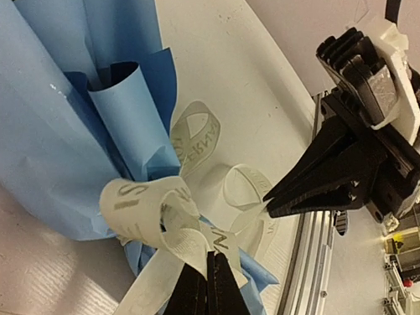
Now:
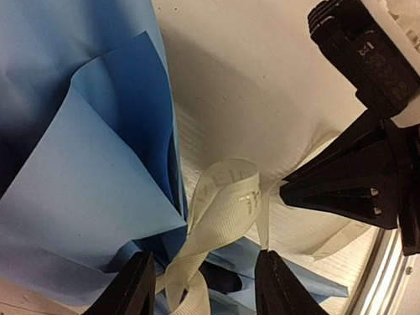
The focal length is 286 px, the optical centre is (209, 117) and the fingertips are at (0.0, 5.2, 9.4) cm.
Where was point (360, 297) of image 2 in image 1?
[285, 310]
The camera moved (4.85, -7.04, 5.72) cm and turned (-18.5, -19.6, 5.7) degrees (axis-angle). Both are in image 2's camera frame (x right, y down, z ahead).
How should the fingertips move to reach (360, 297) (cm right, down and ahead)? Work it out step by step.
Match in image 1: (285, 310)
Lens distortion: too large to triangulate
Depth by eye ≈ 23.8 cm
Right of the camera ≈ 16.5 cm
Down from the camera ≈ 19.6 cm
Offset = (right, down, depth) − fingertips = (16.5, 19.6, 23.8) − (0.0, 5.2, 9.4) = (16.5, 14.4, 14.4) cm
Between the fingers? no
